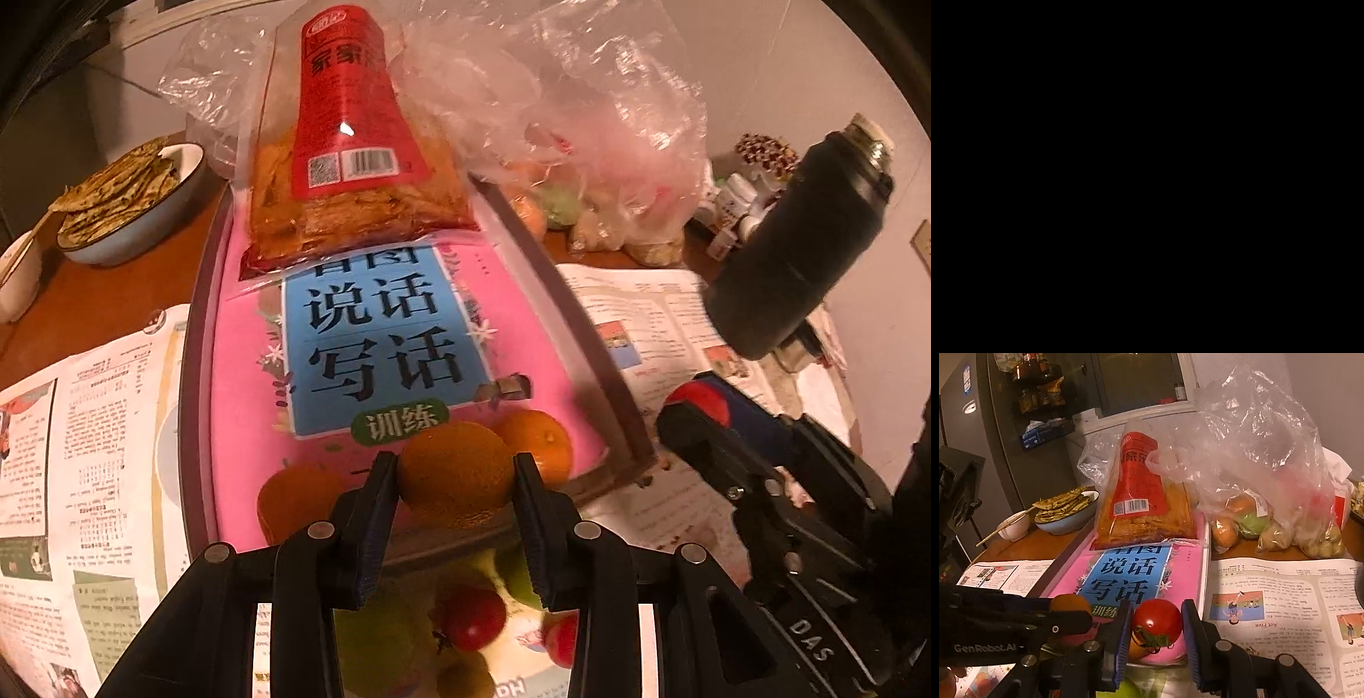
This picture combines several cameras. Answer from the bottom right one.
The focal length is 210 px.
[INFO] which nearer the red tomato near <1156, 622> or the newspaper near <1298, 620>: The red tomato.
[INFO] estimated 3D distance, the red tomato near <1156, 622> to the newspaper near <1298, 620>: 174 mm.
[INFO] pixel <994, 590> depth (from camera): 150 mm.
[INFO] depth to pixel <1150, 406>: 1211 mm.
